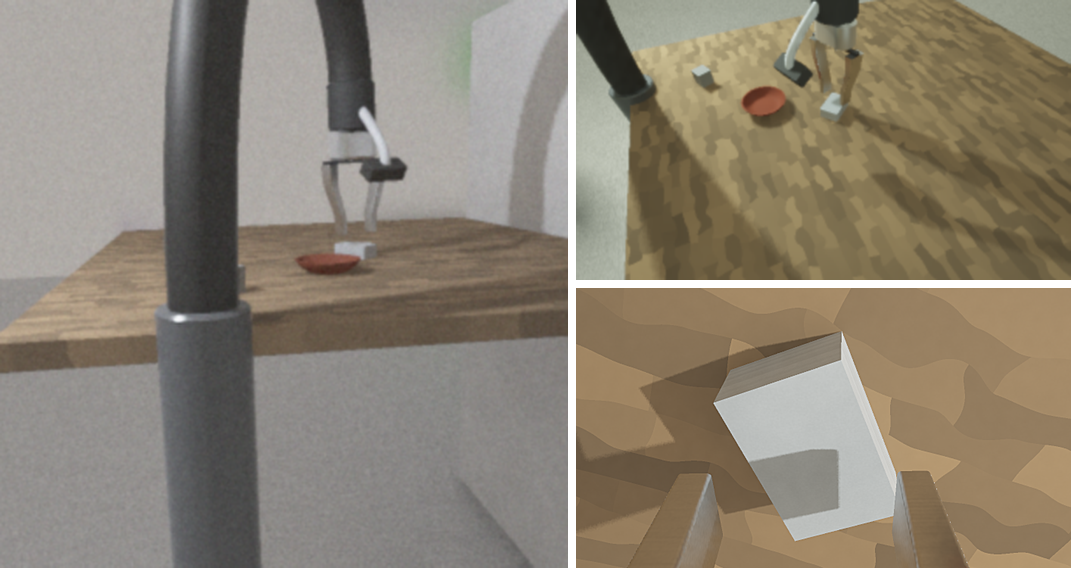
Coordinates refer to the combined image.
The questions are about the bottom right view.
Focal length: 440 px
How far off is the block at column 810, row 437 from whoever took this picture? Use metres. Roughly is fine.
0.12 metres
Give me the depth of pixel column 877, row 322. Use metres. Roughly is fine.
0.13 metres
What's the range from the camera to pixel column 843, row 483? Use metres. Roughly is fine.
0.13 metres
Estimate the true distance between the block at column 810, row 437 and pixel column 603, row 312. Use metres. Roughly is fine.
0.07 metres
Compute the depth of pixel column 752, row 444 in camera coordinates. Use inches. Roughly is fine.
5 inches
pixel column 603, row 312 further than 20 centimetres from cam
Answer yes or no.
no
